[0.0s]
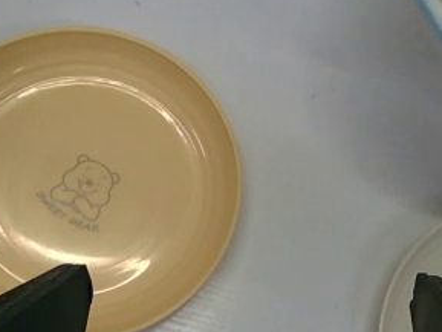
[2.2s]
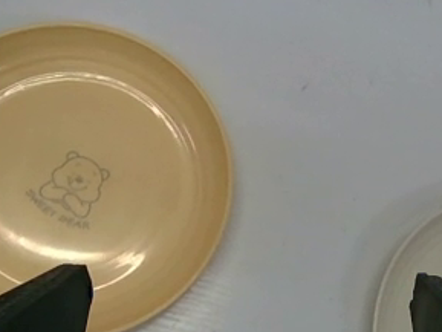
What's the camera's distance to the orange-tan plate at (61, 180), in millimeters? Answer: 385 mm
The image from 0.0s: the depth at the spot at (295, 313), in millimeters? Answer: 383 mm
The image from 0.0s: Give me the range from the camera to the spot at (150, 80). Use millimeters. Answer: 405 mm
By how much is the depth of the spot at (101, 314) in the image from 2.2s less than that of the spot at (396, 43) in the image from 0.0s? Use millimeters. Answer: 91 mm
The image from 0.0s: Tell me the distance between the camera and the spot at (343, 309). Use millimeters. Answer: 387 mm
